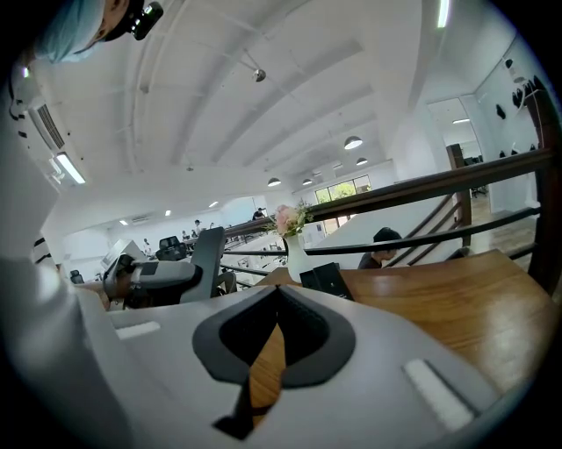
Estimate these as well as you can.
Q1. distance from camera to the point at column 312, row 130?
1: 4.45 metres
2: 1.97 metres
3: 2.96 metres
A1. 1: 4.45 metres

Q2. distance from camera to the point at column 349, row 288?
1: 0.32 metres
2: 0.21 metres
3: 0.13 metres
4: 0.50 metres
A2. 4: 0.50 metres

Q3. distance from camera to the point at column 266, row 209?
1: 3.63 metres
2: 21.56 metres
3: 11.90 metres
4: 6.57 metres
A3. 4: 6.57 metres

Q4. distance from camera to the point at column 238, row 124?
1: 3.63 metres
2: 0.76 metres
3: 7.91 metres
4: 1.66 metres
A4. 1: 3.63 metres

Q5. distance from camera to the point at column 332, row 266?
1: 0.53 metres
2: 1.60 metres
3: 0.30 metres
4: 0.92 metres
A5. 1: 0.53 metres

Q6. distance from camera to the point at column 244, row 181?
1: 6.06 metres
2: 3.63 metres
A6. 1: 6.06 metres

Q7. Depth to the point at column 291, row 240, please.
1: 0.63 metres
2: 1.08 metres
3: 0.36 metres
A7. 1: 0.63 metres

